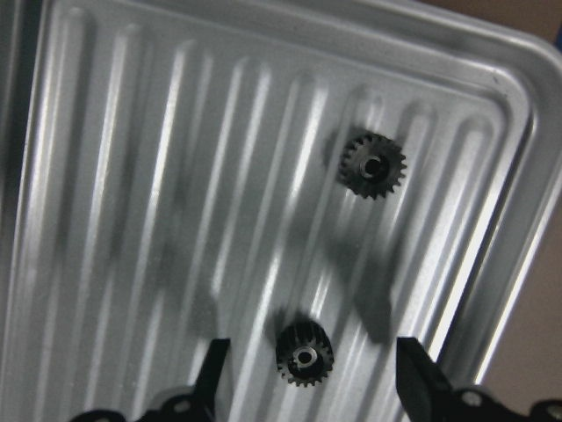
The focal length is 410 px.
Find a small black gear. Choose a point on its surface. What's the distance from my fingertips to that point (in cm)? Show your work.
Where the fingertips would meet: pixel (312, 358), depth ~ 16.0 cm
Small black gear: pixel (303, 351), depth ~ 15.5 cm
Ahead = object depth - fingertip depth = 15.5 - 16.0 = -0.5 cm
Right of the fingertips ~ -0.4 cm
Down from the fingertips ~ -0.4 cm
Straight-line distance = sqrt(ahead**2 + right**2 + down**2) = sqrt((-0.5)**2 + (-0.4)**2 + (-0.4)**2) = 0.8 cm
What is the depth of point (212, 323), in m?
0.162
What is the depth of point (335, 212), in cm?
15.2
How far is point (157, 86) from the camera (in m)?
0.143
